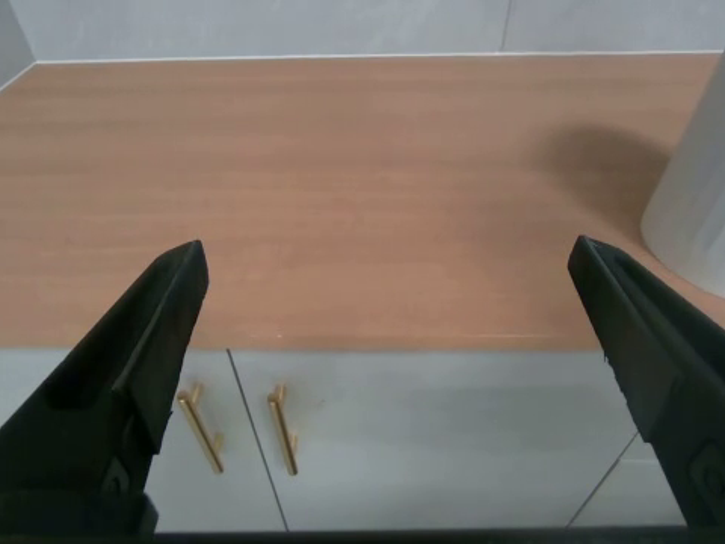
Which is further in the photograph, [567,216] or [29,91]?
[29,91]

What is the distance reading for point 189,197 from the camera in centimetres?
52.3

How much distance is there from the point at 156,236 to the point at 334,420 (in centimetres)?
24.8

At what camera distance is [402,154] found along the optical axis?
580 mm

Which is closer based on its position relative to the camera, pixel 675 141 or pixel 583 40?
pixel 675 141

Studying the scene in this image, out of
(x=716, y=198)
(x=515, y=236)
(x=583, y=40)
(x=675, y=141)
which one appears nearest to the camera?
(x=716, y=198)

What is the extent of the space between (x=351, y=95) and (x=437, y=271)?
0.38 meters

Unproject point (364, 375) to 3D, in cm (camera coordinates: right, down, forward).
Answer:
(0.2, 8.5, 40.6)

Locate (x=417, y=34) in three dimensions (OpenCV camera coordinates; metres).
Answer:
(0.088, -0.384, 0.797)

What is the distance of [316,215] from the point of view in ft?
1.62

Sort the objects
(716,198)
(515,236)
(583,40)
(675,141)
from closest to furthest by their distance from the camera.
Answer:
(716,198)
(515,236)
(675,141)
(583,40)

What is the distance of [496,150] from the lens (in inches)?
23.10

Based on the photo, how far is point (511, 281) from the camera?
42.2 cm

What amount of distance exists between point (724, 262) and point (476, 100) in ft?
1.32

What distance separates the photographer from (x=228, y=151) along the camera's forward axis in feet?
1.94

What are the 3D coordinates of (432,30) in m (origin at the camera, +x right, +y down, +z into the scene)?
(0.112, -0.387, 0.793)

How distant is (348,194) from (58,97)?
51.4 centimetres

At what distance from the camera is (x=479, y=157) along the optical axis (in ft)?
1.88

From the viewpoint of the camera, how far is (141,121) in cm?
65.4

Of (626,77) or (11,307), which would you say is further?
(626,77)

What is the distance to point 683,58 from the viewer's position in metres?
0.81

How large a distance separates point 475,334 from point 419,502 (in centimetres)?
38.2

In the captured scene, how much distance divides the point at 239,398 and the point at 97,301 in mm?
147
